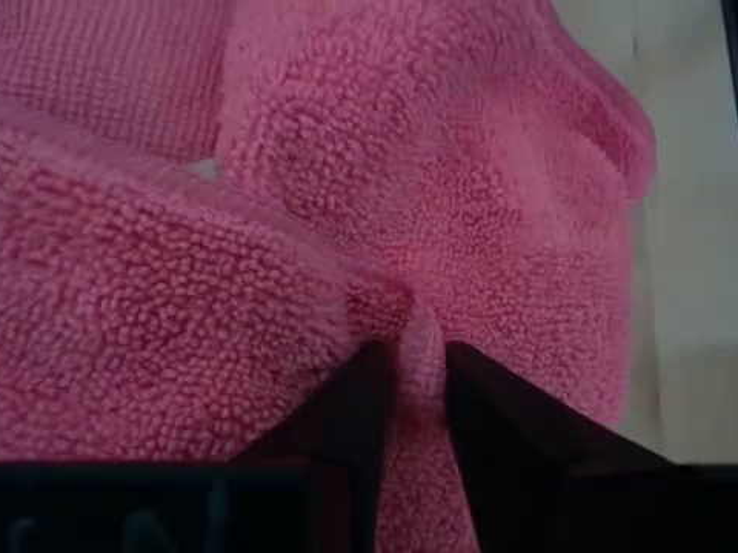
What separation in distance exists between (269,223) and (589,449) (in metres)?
0.070

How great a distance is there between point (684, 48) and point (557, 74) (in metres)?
0.117

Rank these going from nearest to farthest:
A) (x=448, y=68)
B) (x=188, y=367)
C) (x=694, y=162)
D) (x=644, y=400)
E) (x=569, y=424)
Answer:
(x=569, y=424) < (x=188, y=367) < (x=448, y=68) < (x=644, y=400) < (x=694, y=162)

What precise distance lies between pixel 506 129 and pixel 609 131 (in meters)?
0.038

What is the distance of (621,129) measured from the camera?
0.490ft

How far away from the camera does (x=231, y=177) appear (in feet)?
0.342

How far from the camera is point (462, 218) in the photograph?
124 mm

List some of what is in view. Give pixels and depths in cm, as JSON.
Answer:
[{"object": "pink towel", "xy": [409, 332], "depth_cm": 10.5}]

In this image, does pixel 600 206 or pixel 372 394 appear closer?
pixel 372 394

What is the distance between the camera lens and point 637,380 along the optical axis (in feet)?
0.496

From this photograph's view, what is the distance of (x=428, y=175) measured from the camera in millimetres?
124

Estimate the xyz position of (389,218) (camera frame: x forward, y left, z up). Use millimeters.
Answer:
(118, -5, 14)

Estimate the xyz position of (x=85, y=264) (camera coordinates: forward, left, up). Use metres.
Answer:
(0.090, 0.051, 0.002)

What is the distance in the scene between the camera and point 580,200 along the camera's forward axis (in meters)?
0.139

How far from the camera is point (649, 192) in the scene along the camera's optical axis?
0.178 m

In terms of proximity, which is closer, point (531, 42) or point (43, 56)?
point (43, 56)

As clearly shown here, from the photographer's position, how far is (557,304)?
0.414 ft

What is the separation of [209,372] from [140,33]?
77 millimetres
